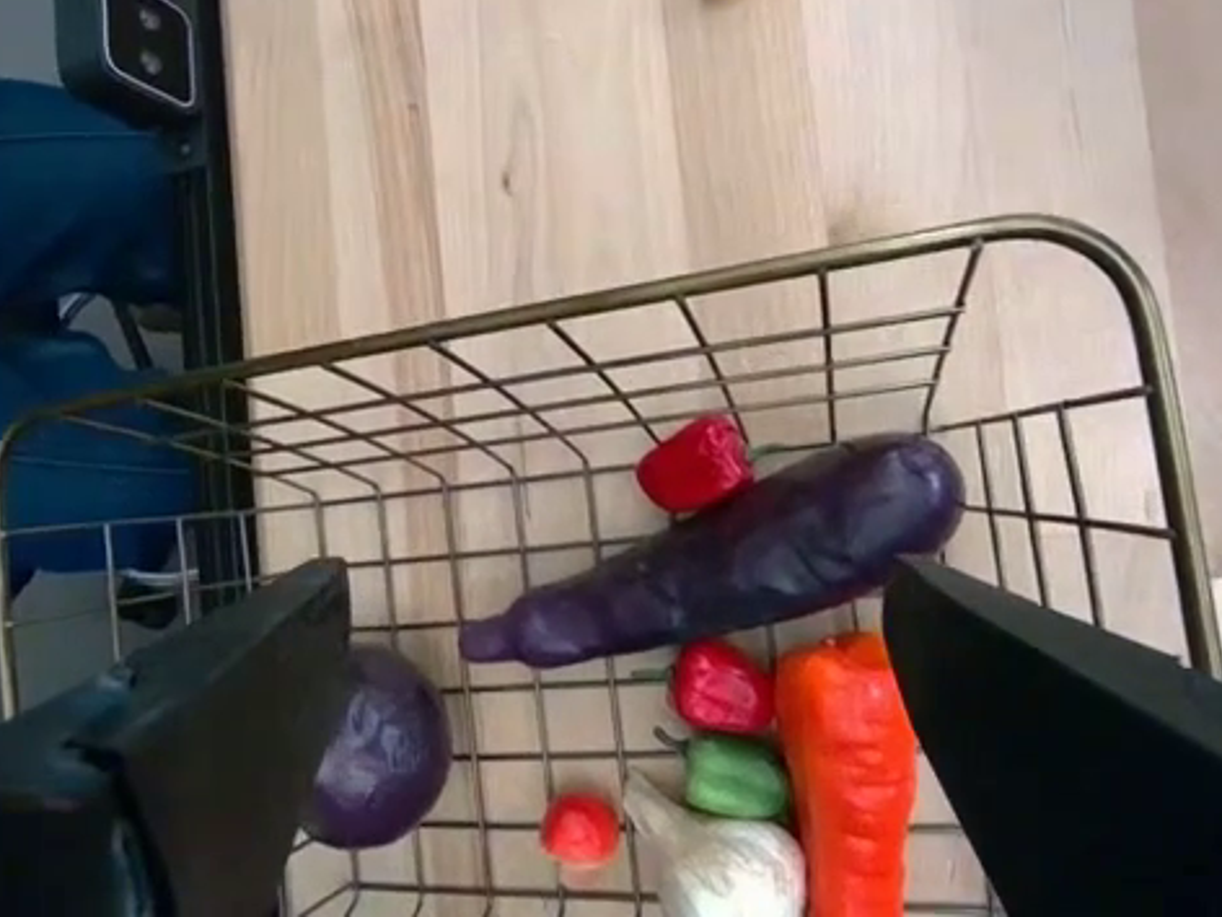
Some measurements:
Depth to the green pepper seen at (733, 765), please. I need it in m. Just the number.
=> 0.276
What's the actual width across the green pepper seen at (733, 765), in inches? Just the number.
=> 1.2
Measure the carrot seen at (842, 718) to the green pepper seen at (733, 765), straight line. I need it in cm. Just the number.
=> 4.2
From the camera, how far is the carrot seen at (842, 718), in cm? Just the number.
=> 25.4
